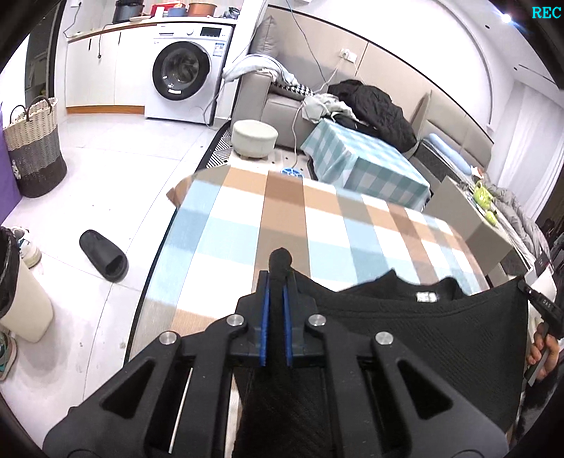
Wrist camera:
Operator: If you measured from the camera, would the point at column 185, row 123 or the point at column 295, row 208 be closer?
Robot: The point at column 295, row 208
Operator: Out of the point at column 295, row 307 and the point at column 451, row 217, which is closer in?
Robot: The point at column 295, row 307
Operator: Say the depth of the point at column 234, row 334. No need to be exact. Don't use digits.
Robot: Seven centimetres
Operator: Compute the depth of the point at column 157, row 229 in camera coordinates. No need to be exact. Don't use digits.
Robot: Eighty-six centimetres
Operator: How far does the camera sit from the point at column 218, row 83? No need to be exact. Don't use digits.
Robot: One hundred forty-six centimetres
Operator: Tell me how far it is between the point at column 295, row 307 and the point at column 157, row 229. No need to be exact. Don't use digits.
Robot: Ninety-three centimetres
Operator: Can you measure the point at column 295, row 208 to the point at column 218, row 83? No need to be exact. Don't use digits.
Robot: One hundred sixty-five centimetres
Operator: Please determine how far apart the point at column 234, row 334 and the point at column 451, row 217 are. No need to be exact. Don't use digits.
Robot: One hundred sixteen centimetres
